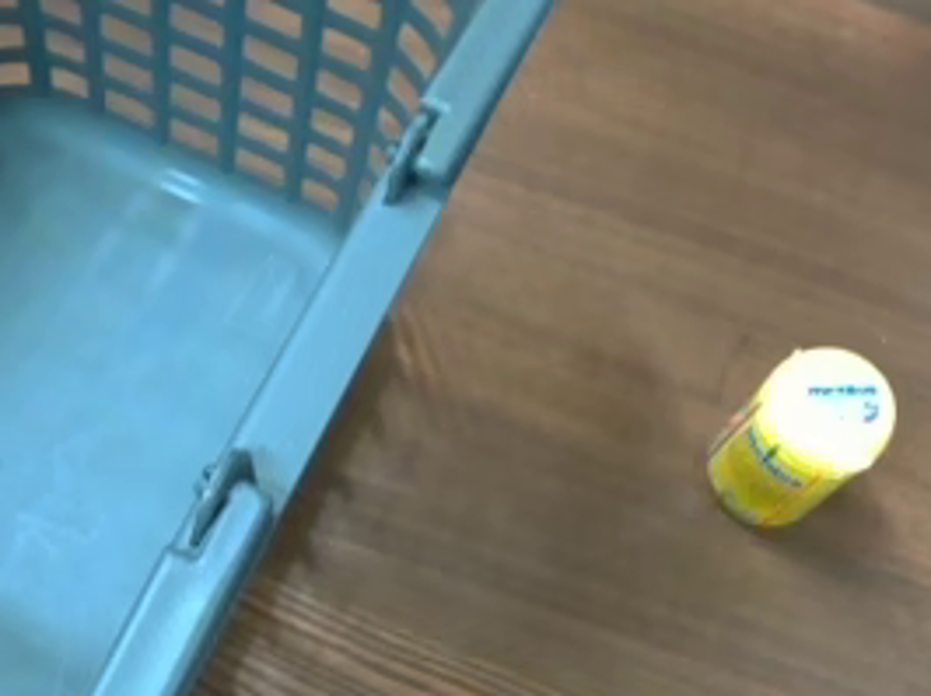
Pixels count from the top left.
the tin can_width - 5.2 cm
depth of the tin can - 48.3 cm
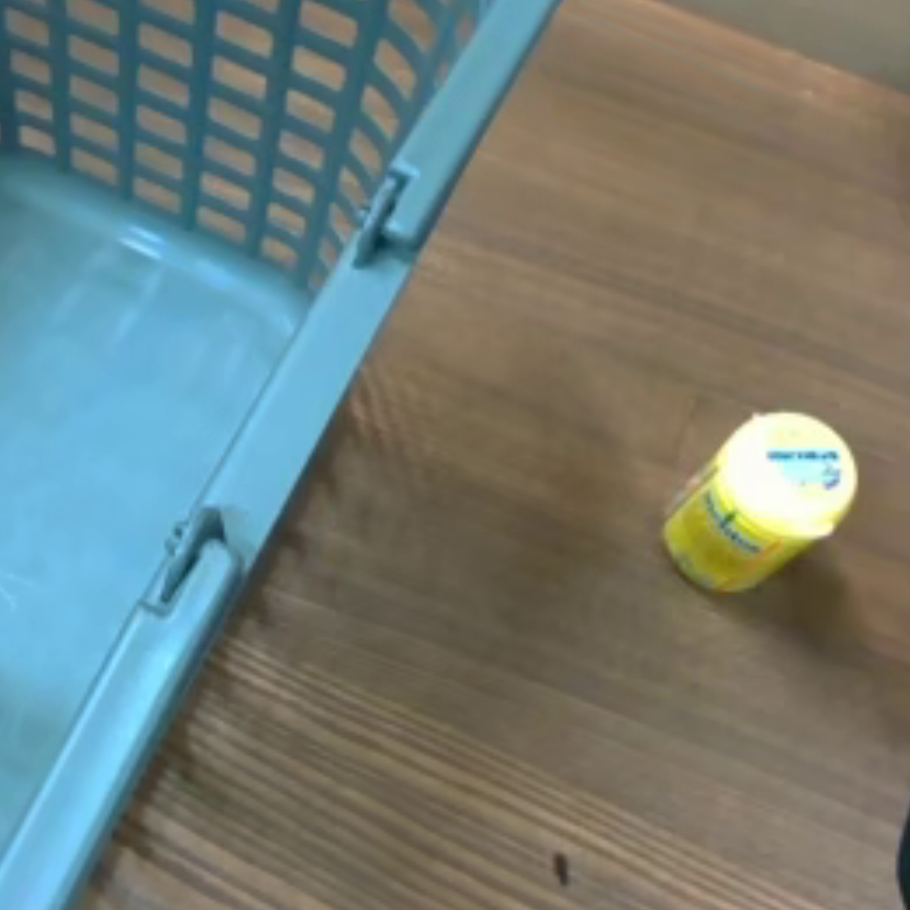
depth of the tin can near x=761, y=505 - 47.7 cm
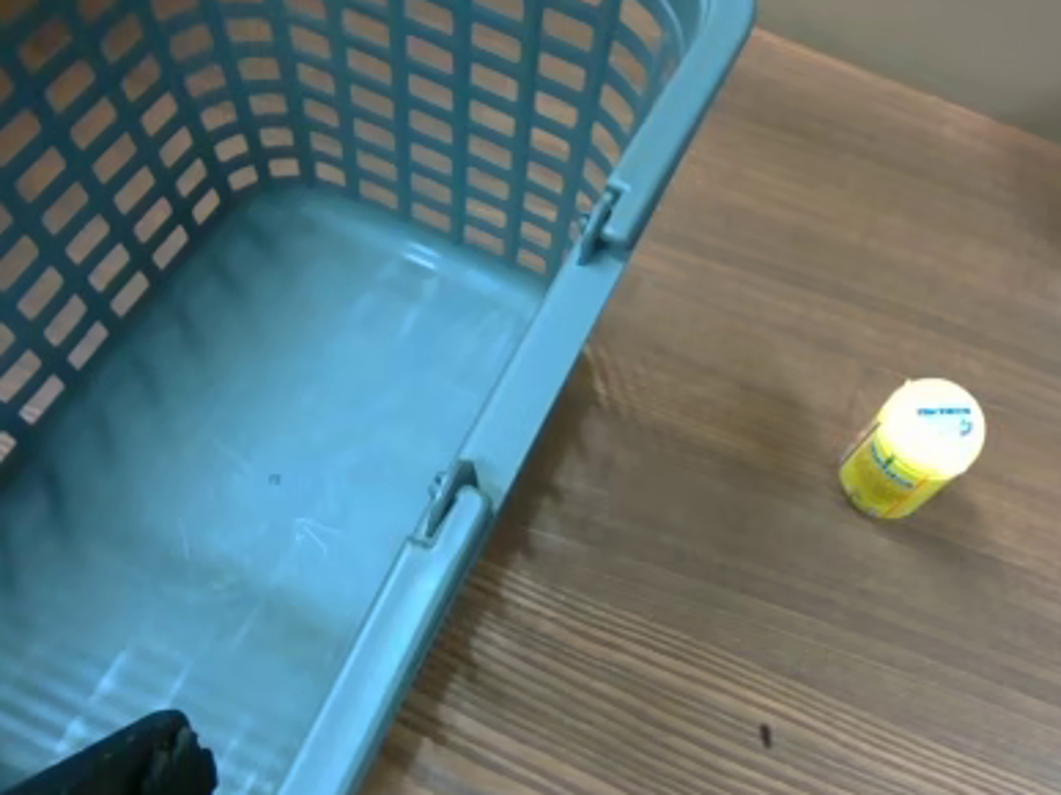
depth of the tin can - 48.3 cm
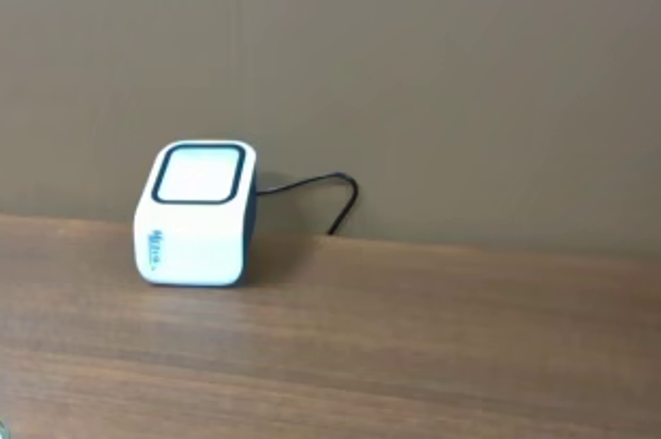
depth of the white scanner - 54.7 cm
